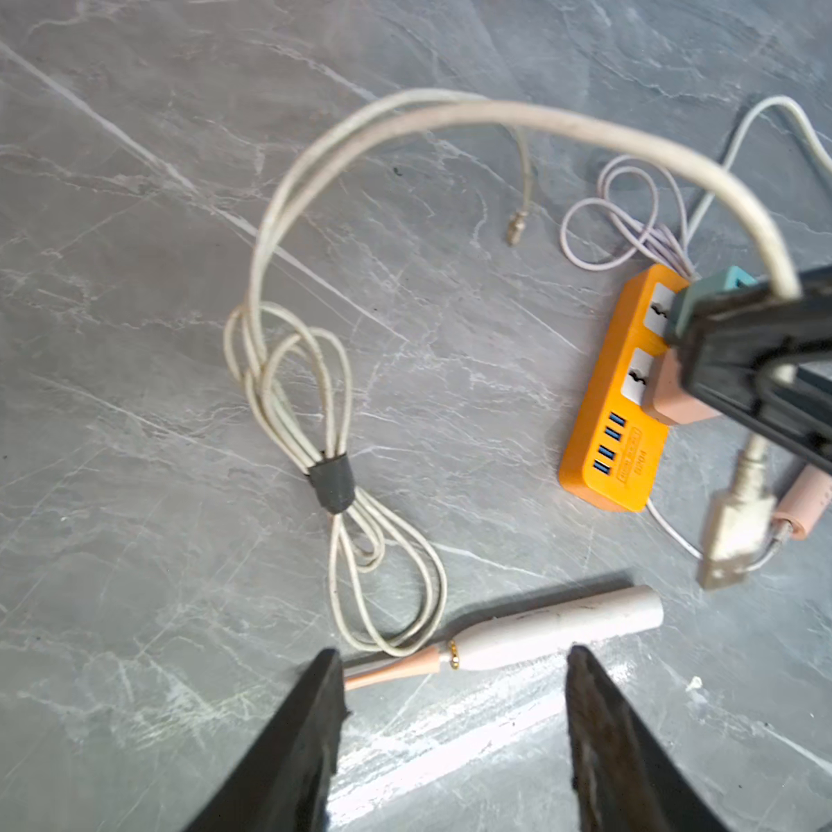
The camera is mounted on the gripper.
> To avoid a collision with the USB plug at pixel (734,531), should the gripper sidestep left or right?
left
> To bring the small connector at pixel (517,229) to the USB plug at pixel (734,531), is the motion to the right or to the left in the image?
right
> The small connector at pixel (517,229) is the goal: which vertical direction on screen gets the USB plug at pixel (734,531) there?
up
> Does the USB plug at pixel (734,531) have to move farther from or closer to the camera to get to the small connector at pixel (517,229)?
farther
